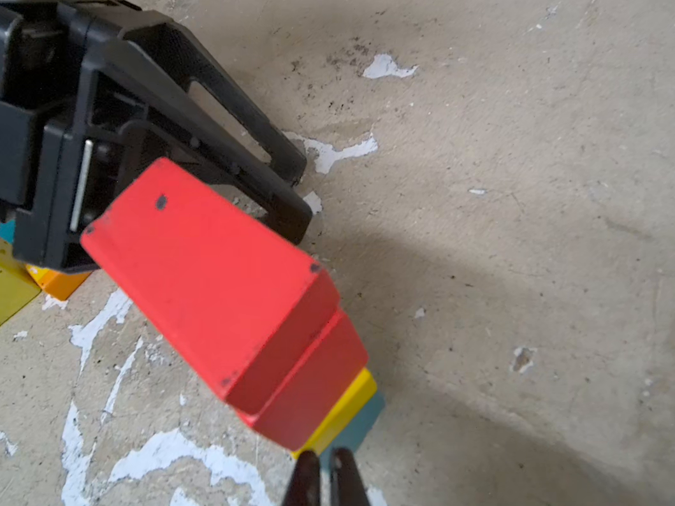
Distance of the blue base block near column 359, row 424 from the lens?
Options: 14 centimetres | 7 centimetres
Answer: 14 centimetres
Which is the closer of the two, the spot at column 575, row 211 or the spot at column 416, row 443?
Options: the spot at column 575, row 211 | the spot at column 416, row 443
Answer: the spot at column 416, row 443
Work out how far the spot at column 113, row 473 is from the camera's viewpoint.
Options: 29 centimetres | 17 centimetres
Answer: 17 centimetres
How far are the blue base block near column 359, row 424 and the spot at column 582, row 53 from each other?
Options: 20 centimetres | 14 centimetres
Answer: 20 centimetres
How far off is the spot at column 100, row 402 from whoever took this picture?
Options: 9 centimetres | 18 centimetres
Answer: 18 centimetres
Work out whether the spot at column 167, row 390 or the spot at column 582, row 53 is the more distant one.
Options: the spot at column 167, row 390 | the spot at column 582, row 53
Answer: the spot at column 582, row 53
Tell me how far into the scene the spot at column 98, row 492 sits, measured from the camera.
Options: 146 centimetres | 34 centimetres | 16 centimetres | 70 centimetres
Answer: 16 centimetres
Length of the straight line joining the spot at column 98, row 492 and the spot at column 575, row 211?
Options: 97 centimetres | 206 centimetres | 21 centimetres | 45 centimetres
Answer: 21 centimetres
